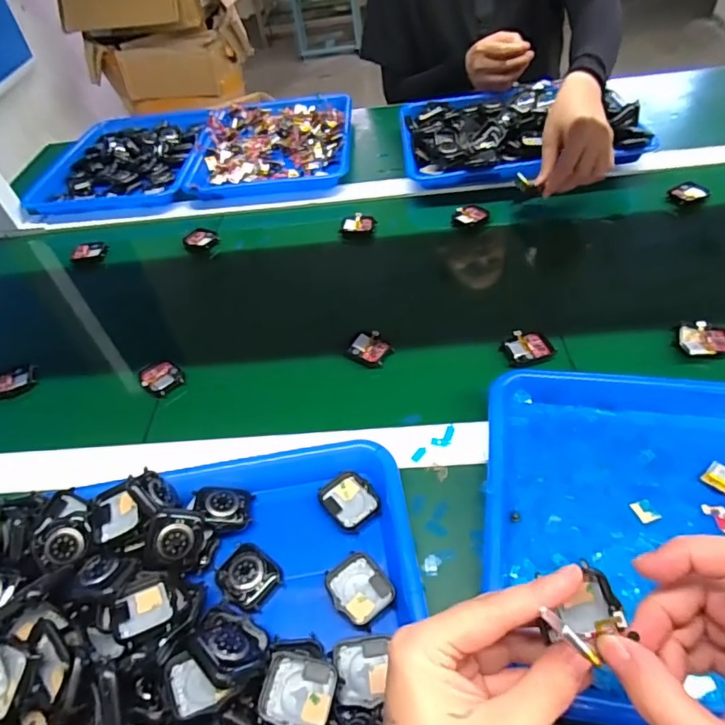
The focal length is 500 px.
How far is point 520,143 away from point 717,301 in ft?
3.109

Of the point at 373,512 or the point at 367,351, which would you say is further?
the point at 367,351

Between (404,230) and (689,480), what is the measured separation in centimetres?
42.8

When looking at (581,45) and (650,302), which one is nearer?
(581,45)

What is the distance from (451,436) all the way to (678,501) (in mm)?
174

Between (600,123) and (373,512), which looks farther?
(600,123)

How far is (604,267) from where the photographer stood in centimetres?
147.6

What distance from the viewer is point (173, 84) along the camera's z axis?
67.90 inches

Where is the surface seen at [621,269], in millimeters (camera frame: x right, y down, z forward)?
(749, -270, 1452)

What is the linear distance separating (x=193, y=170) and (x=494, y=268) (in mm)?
739

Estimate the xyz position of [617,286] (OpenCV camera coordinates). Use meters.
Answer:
(0.750, -0.222, 1.474)

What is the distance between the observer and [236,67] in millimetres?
1766

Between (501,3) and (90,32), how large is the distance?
1.438 metres

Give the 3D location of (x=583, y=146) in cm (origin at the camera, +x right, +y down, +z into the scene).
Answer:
(25.4, -24.8, 57.6)

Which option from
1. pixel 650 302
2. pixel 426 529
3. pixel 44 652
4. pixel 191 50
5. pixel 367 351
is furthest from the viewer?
pixel 191 50

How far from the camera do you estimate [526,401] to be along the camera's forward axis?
439 millimetres

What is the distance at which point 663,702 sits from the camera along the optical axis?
203 mm

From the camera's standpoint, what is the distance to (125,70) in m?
1.662

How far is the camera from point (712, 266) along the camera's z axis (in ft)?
4.224

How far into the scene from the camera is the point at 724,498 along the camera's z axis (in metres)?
0.366

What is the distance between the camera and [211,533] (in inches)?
14.83

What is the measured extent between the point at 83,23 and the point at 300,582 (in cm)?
192.5

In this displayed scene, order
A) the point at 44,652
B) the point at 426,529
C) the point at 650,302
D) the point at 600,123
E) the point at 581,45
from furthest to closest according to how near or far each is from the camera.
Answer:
the point at 650,302 → the point at 581,45 → the point at 600,123 → the point at 426,529 → the point at 44,652
